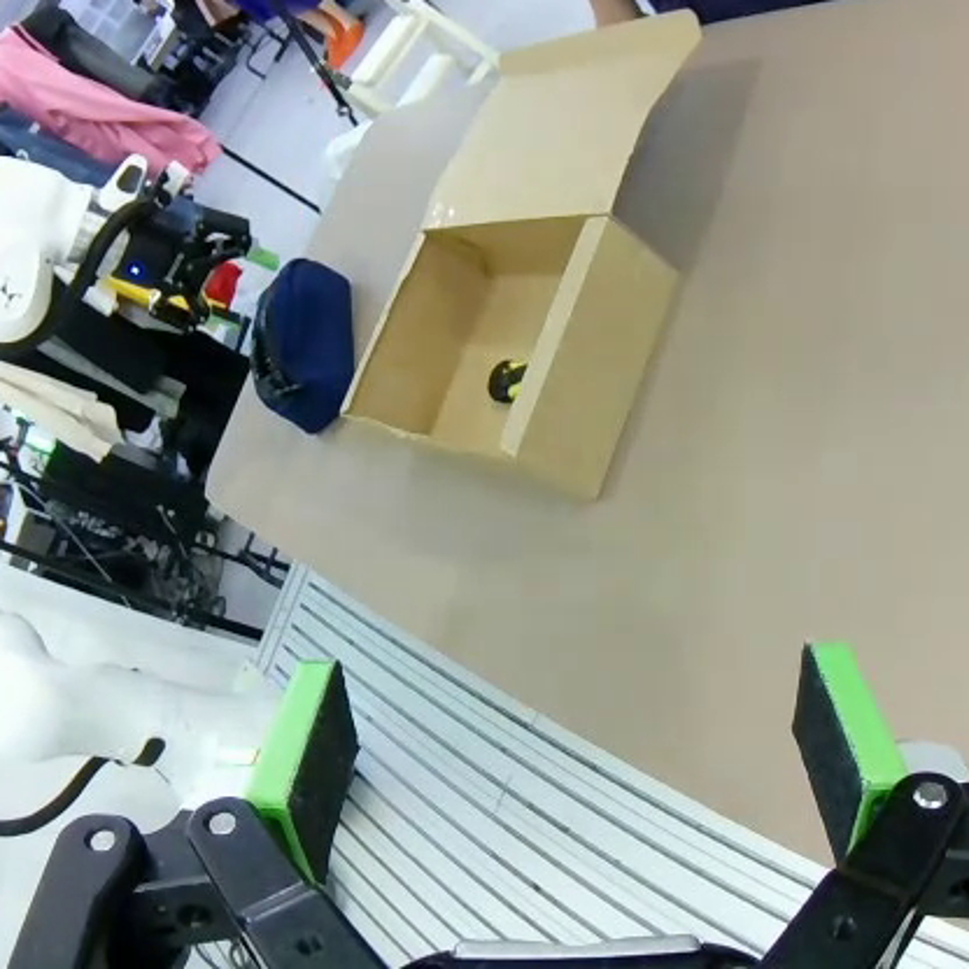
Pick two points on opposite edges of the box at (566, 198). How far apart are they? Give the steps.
Physical size ≈ 38.9 cm
Edge pixels: (469, 455), (633, 24)
Apparent size = √((633 - 469)² + (455 - 24)²) = 461 px
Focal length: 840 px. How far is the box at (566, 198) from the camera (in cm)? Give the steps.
Distance from the camera = focal length × physical size / apparent size = 840 × 38.9 / 461 = 70.9 cm
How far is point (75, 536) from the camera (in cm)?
314.5
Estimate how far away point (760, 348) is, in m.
0.543
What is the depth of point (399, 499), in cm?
75.5
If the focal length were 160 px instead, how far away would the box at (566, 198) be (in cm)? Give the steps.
Distance from the camera = focal length × physical size / apparent size = 160 × 38.9 / 461 = 13.5 cm
